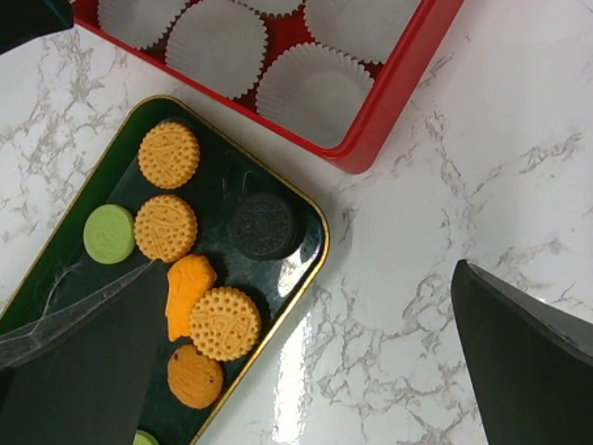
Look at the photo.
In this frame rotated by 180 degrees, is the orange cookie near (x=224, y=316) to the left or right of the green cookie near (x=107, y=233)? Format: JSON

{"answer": "left"}

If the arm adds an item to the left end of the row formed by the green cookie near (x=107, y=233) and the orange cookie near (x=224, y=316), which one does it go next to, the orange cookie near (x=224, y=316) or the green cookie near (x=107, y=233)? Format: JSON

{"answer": "the green cookie"}

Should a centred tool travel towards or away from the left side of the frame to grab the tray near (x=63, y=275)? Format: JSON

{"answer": "towards"}

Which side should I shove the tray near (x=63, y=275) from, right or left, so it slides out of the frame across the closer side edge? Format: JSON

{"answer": "right"}

